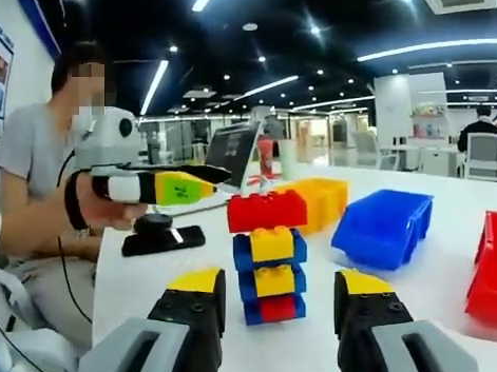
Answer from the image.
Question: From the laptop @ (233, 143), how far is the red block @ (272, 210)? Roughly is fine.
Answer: 25 in

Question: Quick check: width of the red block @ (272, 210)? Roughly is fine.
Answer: 1 in

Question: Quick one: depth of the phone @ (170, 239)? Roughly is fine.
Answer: 15 in

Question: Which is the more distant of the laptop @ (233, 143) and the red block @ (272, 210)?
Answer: the laptop

